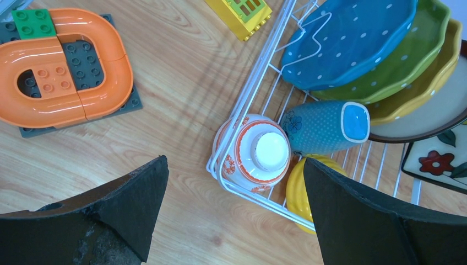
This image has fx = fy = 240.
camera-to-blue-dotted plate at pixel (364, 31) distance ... 11.9 inches
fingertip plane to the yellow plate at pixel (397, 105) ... 5.6 inches
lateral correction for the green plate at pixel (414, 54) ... right
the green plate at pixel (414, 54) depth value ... 11.3 inches
